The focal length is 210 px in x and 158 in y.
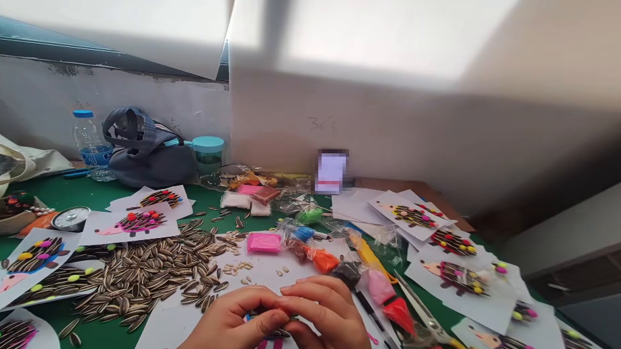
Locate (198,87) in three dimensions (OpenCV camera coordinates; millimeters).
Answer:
(-247, -255, 427)

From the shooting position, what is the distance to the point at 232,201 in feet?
1.608

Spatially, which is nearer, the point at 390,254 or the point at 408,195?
the point at 390,254

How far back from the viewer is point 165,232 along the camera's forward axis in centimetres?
39.0

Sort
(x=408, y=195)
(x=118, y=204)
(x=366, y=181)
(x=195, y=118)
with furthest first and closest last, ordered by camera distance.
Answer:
1. (x=366, y=181)
2. (x=408, y=195)
3. (x=195, y=118)
4. (x=118, y=204)

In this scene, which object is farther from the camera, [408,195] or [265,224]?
[408,195]

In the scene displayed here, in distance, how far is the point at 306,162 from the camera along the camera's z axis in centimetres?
63.2

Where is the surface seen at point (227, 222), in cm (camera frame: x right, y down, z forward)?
(-18.6, 14.4, 46.0)

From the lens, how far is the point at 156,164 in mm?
474

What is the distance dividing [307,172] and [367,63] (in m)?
0.375

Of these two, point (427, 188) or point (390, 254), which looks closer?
point (390, 254)

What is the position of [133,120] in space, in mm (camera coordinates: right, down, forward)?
(-407, -164, 427)

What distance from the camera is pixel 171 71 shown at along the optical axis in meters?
0.389

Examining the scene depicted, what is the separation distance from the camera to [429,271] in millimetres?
466

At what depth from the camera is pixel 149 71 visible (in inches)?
15.22

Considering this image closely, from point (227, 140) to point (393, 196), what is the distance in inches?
18.71

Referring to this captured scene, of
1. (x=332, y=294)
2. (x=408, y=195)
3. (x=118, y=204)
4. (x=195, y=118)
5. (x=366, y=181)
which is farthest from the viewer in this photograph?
(x=366, y=181)

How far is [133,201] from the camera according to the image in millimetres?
417

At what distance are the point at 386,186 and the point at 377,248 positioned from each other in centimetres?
28.6

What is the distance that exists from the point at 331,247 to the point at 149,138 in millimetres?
493

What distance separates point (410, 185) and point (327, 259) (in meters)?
0.438

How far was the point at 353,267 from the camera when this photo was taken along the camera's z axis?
0.411 metres

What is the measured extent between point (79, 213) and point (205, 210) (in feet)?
0.765
